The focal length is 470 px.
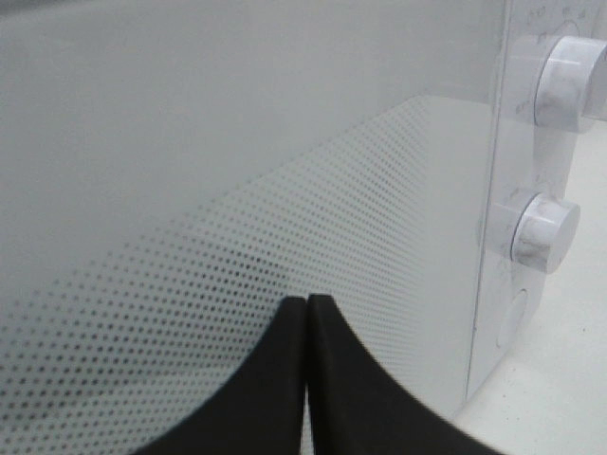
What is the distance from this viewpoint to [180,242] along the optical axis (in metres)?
0.099

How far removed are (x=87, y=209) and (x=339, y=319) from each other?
55 millimetres

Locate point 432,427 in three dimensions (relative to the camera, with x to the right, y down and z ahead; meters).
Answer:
(0.018, 0.030, 0.065)

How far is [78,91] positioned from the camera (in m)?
0.079

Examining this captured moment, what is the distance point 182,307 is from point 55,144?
43mm

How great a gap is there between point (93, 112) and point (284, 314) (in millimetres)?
56

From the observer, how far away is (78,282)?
0.086m

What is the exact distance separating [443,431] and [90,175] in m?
0.070

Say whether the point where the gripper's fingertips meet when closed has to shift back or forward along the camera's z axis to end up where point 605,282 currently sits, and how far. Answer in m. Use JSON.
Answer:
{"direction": "forward", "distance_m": 0.221}

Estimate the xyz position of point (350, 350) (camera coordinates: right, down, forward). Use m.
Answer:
(0.009, 0.027, 0.089)

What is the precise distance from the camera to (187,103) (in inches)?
3.61

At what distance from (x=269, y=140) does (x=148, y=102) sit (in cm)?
3.0

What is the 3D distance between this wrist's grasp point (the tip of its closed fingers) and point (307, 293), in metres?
0.013

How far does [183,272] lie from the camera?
101 mm

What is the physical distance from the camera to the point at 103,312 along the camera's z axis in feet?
0.299

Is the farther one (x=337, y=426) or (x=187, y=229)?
(x=187, y=229)

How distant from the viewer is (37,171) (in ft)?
0.254

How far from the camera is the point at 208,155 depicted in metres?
0.098

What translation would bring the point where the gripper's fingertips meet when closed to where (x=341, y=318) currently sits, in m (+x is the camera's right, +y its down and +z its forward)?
(0.009, -0.007, -0.018)

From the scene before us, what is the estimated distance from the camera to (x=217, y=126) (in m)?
0.097

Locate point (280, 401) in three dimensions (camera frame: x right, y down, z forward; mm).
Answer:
(-3, 30, 72)

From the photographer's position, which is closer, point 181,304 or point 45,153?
point 45,153

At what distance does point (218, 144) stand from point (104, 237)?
2.9 cm

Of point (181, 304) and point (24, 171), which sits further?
point (181, 304)
